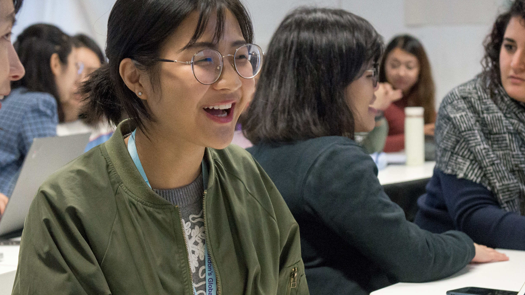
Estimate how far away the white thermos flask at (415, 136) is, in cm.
387.1
